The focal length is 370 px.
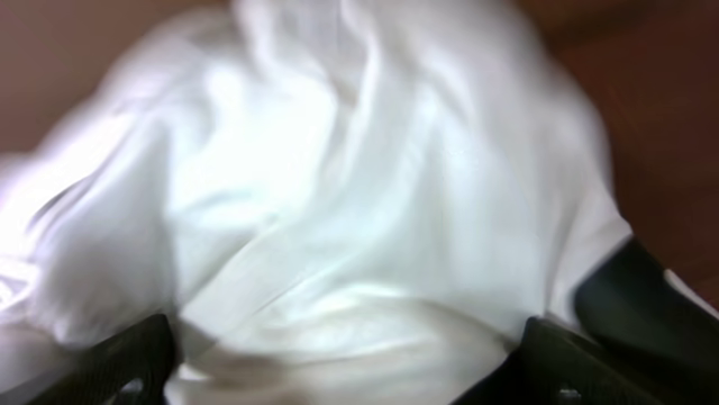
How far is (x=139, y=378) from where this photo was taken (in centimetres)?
8.0

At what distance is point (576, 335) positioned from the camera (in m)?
0.080

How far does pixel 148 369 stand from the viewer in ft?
0.272

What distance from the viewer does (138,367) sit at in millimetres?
79

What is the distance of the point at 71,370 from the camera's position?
0.063 metres

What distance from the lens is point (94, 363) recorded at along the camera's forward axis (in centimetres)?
6.7

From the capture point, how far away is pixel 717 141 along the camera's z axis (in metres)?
0.220

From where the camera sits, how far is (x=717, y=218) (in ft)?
0.669
